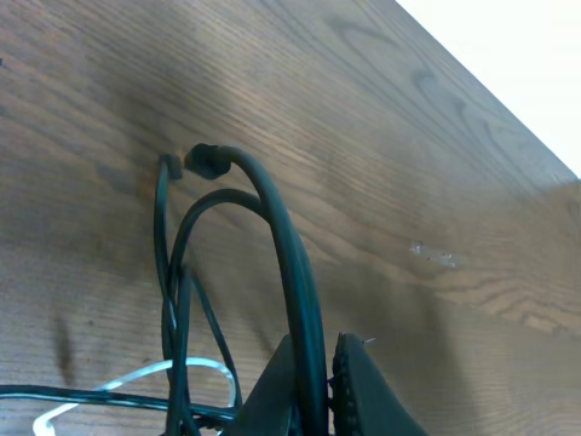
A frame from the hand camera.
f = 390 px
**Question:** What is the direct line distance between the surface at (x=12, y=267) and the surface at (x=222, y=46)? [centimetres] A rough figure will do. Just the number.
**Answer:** 22

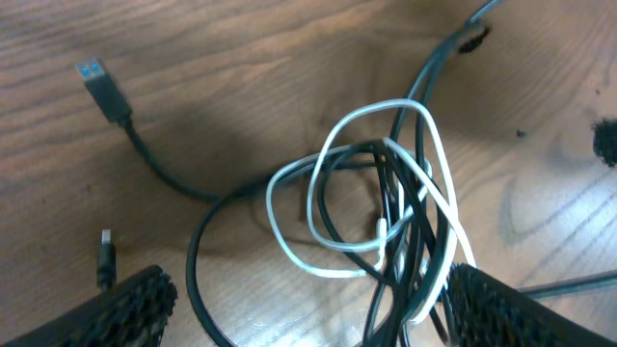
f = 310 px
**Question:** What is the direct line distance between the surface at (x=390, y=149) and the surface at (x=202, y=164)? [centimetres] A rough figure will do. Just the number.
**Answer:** 12

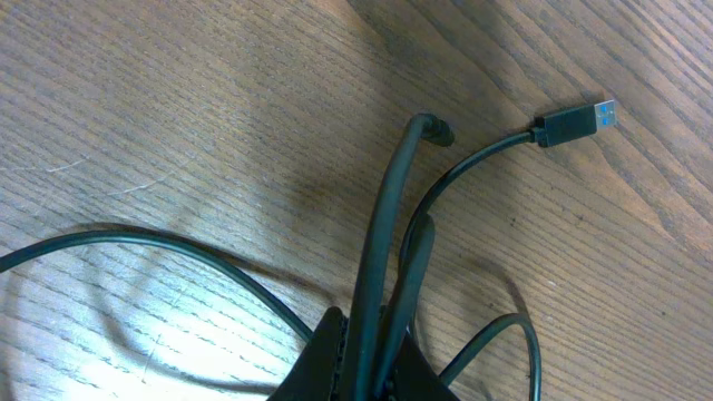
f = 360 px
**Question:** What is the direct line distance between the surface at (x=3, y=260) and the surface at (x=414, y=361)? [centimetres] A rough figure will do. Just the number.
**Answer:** 15

